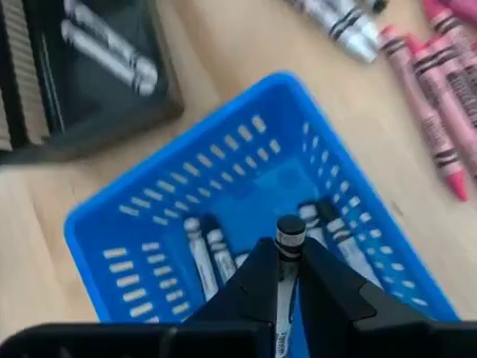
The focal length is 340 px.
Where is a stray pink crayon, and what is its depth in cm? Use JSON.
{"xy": [394, 46], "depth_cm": 16.8}
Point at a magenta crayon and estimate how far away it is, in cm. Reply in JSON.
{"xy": [432, 79], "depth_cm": 16.1}
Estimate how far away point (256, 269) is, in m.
0.08
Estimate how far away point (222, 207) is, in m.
0.18
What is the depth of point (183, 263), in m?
0.18
